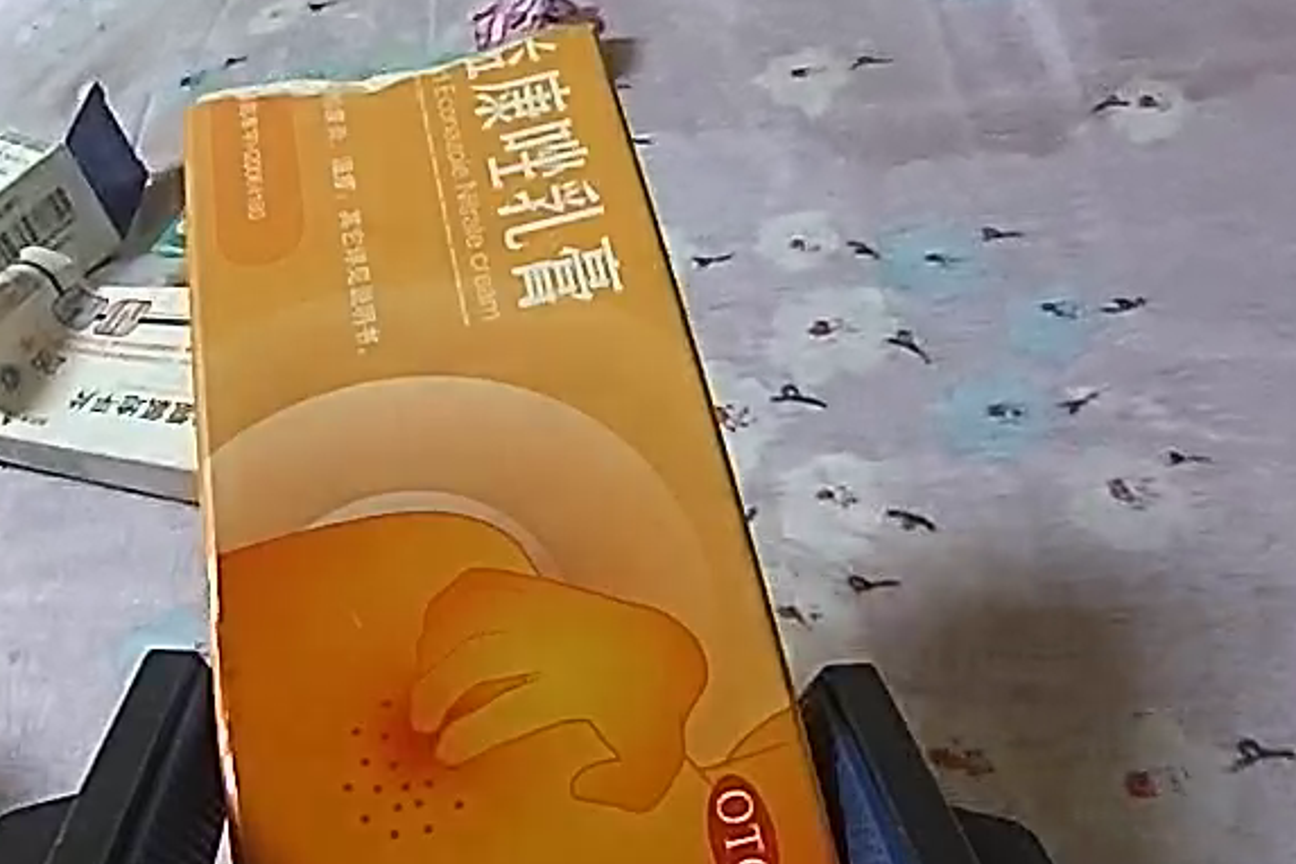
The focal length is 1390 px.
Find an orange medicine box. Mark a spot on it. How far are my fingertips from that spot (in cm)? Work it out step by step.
Where the fingertips would meet: at (513, 712), depth ≈ 12.9 cm
Orange medicine box: at (521, 795), depth ≈ 10.2 cm
Ahead = object depth - fingertip depth = 10.2 - 12.9 = -2.7 cm
Right of the fingertips ≈ 0.0 cm
Down from the fingertips ≈ -0.1 cm
Total distance = √(ahead² + right² + down²) = √((-2.7)² + 0.0² + (-0.1)²) = 2.7 cm
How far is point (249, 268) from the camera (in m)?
0.13
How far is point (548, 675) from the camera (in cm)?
10.7
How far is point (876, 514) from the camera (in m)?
0.21
